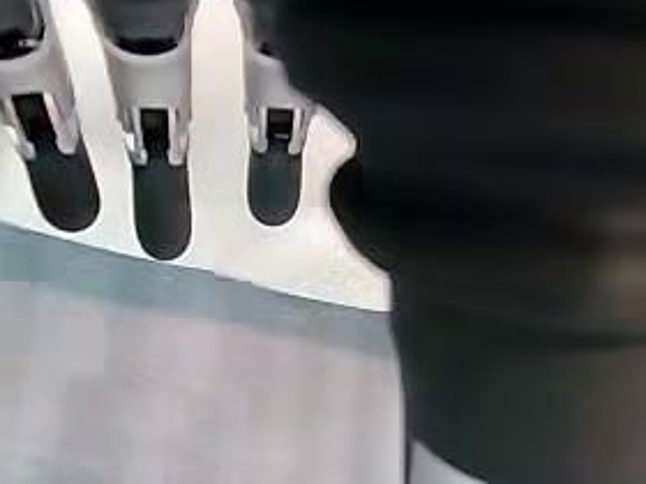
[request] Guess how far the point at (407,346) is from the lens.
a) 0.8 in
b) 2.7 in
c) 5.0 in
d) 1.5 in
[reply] b
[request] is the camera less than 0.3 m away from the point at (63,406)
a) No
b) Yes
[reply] a
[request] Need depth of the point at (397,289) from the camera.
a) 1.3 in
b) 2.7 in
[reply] b
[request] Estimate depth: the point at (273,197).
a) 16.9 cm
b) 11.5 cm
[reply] a
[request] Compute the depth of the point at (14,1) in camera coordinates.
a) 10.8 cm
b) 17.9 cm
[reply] a
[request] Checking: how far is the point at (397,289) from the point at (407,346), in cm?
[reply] 0.6 cm
